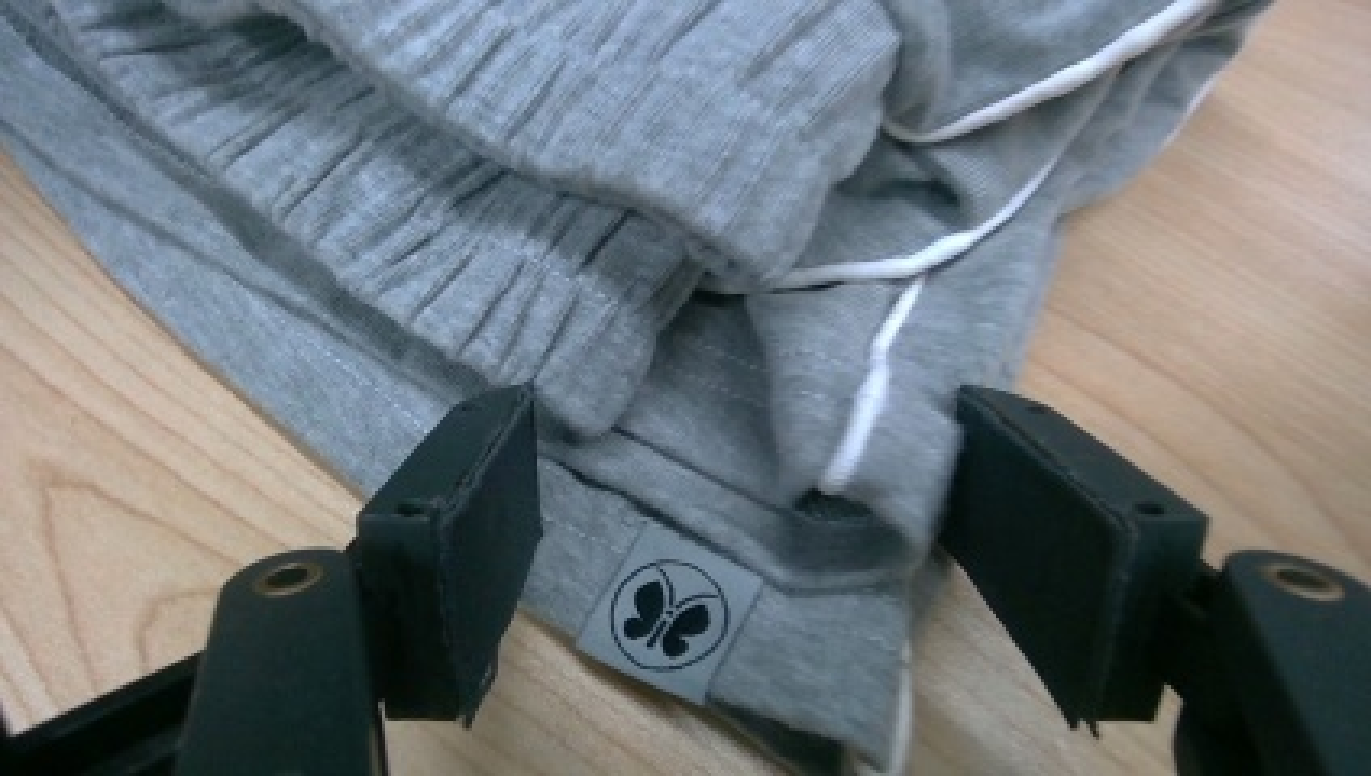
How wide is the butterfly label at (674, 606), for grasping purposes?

1.8cm

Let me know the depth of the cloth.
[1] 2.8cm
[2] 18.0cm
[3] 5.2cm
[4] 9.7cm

4

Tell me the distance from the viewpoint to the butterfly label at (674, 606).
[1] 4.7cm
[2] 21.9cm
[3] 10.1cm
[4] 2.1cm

3

